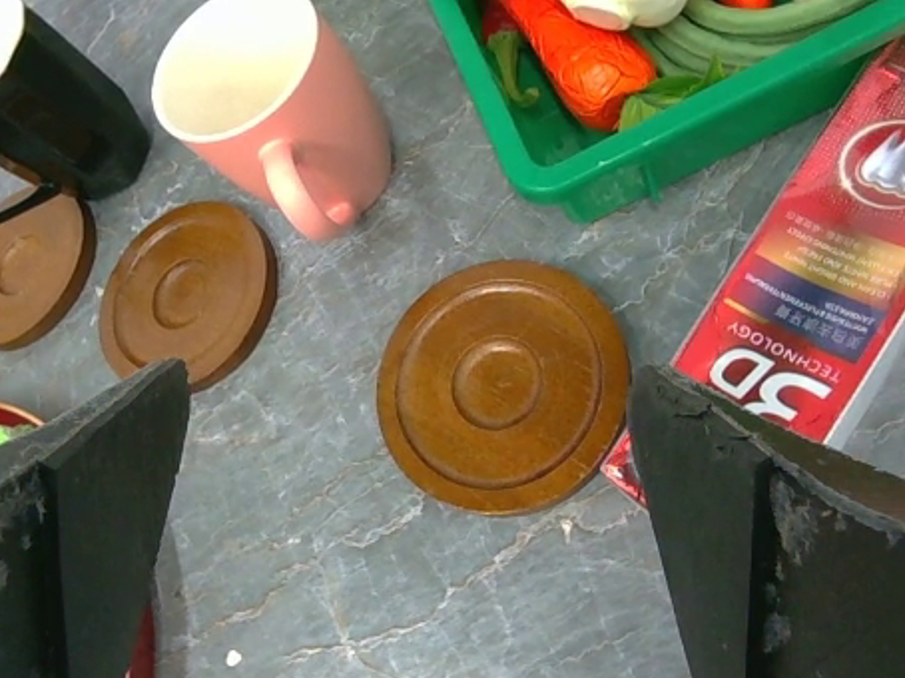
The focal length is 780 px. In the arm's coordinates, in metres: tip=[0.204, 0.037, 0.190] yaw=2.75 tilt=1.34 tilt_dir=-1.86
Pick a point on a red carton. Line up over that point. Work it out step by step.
Red carton: at (860, 238)
Going straight down, the gripper lands at: (598, 515)
Gap right in the picture ≈ 0.105 m
Gap up in the picture ≈ 0.078 m
Picture right, in the arm's axes = (cos(yaw), sin(yaw)) = (cos(2.75), sin(2.75)) = (-0.924, 0.382)
Picture up, in the arm's axes = (-sin(yaw), cos(yaw)) = (-0.382, -0.924)
Move = gap right × picture right + gap up × picture up = 0.105 × (-0.924, 0.382) + 0.078 × (-0.382, -0.924) = (-0.127, -0.032) m
Target = tip + move = (0.204, 0.037) + (-0.127, -0.032) = (0.077, 0.005) m
Length of the move = √((-0.127)² + (-0.032)²) = 0.131 m
Lined up before the move (within 0.02 m)? 0.131 ≥ 0.02, so no
